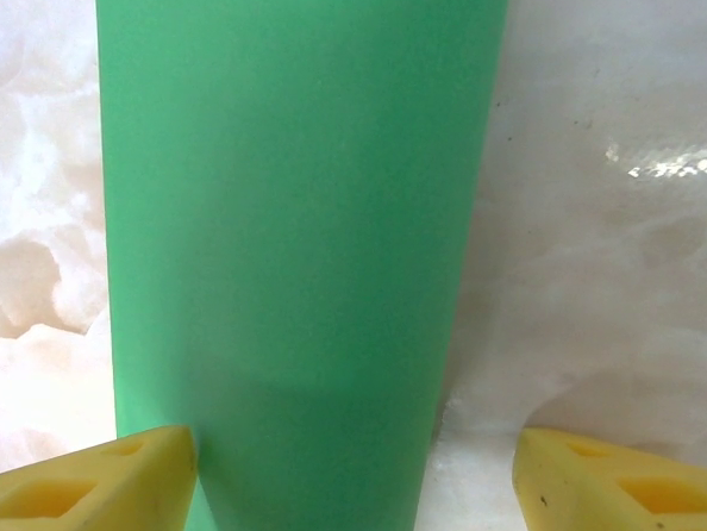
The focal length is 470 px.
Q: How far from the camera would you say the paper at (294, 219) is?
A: About 80 mm.
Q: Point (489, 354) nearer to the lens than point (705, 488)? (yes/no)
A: No.
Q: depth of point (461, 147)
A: About 78 mm.
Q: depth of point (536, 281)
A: About 82 mm.
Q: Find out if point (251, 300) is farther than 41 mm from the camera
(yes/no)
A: Yes.
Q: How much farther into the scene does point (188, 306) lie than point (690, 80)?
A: About 22 mm.
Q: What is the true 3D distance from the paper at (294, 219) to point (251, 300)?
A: About 17 mm.
